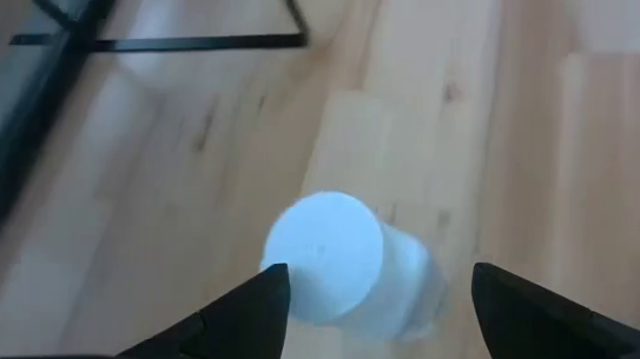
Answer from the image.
Is the target, the white cap at (340, 265), left or right of where the fingers are? Use a full sentence.
=> To line up with the white cap at (340, 265), the gripper must shift left.
For alignment with the white cap at (340, 265), how much vertical motion in the tool frame does the gripper need? Answer in m. Use a full sentence.
=> The vertical component of the white cap at (340, 265)'s offset from the gripper axis, in the wrist image, is 0.005 m up.
